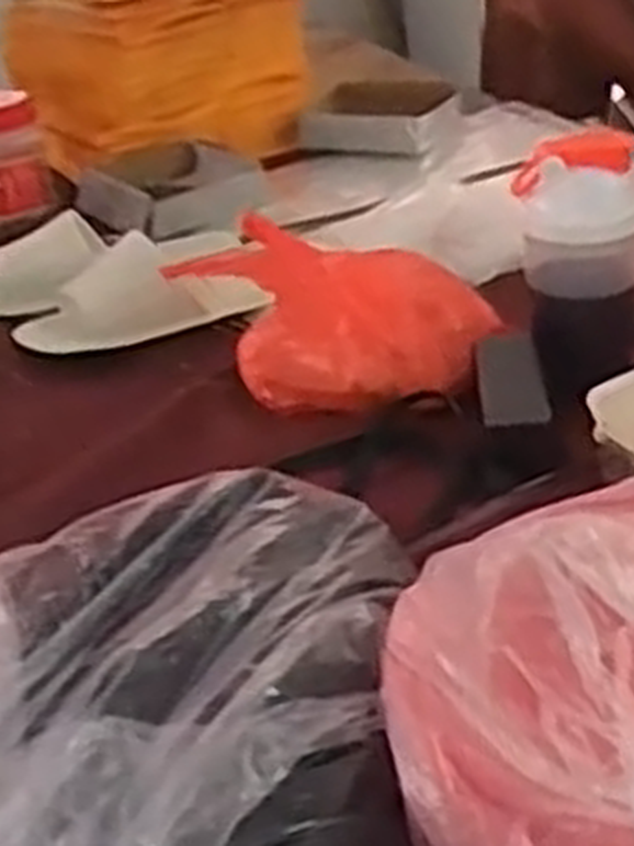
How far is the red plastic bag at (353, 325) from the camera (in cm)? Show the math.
Edges: (161, 270), (476, 348)
Physical span ≈ 25.8 cm
Apparent span = √((476 - 161)² + (348 - 270)²) = 325 px
Focal length ≈ 1350 px
Depth = focal length × physical span / apparent span = 1350 × 25.8 / 325 = 107.2 cm
